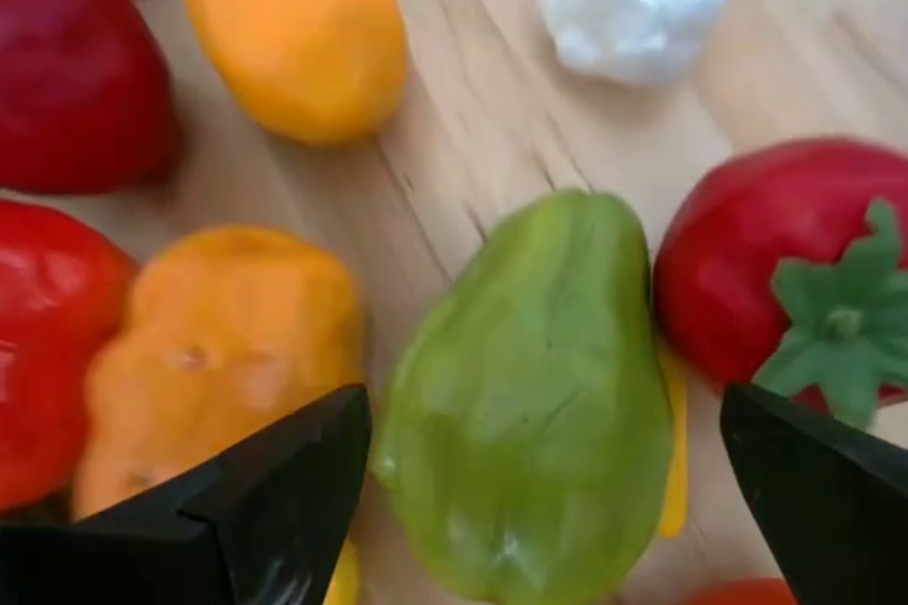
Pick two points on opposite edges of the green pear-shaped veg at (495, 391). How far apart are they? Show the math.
Physical size ≈ 6.5 cm
Endpoints: (393, 373), (670, 423)
Size in pixels = sqrt((670 - 393)^2 + (423 - 373)^2) = 281 px
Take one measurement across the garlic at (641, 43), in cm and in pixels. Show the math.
Physical size ≈ 4.3 cm
Endpoints: (554, 43), (703, 43)
Size in pixels = 703 - 554 = 149 px
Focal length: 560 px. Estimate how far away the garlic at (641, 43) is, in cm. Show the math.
Depth = focal length * physical size / size in pixels = 560 * 4.3 / 149 = 16.2 cm
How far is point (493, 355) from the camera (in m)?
0.120
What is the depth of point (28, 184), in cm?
15.6
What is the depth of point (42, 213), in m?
0.149
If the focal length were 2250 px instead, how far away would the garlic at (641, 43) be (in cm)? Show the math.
Depth = focal length * physical size / size in pixels = 2250 * 4.3 / 149 = 64.9 cm
